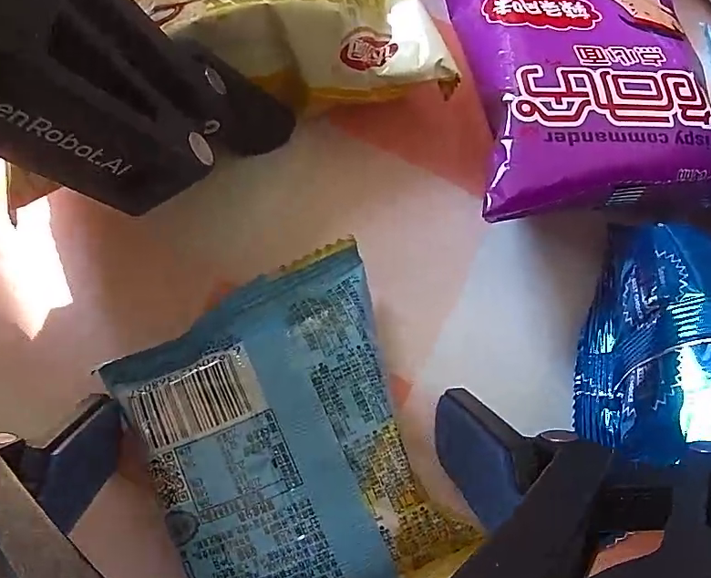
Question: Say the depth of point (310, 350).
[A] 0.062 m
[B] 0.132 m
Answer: B

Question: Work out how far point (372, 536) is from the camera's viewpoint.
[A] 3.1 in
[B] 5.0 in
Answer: B

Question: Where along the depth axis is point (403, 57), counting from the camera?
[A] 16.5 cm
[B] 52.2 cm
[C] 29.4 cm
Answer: A

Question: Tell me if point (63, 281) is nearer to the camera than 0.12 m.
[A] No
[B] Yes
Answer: A

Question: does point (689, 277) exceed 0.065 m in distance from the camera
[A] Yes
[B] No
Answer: A

